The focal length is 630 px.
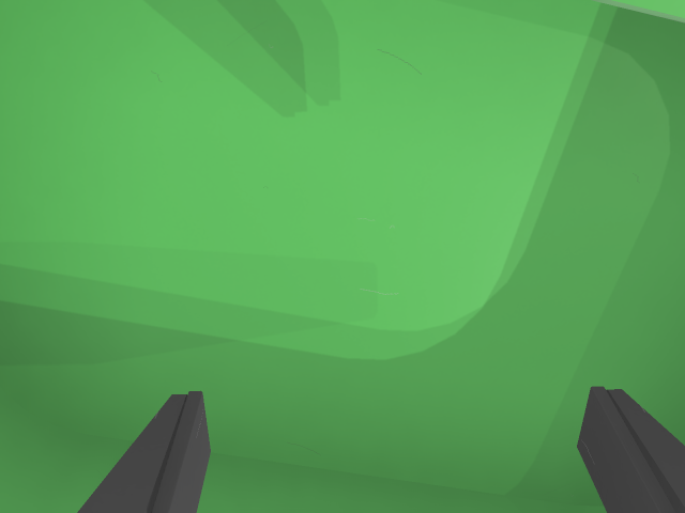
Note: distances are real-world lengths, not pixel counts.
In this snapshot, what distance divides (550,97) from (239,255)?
0.076 meters

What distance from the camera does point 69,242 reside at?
5.66 inches

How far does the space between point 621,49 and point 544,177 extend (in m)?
0.030

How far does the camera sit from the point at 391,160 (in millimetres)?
136

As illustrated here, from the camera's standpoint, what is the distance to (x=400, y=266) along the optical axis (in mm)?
148

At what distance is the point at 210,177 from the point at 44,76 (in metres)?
0.038

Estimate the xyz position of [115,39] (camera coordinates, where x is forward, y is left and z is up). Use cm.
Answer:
(12.4, 4.5, 4.3)

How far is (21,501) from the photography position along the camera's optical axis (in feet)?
0.478

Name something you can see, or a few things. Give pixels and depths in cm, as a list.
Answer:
- bin (344, 246): 14.5 cm

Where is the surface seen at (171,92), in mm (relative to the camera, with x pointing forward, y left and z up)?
(129, 35, 34)

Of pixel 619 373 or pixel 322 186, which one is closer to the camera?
pixel 322 186

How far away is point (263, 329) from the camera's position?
0.155 m

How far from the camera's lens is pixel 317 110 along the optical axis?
0.131m

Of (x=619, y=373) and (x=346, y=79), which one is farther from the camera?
(x=619, y=373)

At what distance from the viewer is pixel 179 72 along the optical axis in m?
0.127

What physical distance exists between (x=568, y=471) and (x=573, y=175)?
8.9 cm

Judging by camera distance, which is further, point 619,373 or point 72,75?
point 619,373

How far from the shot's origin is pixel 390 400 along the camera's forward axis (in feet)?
0.542
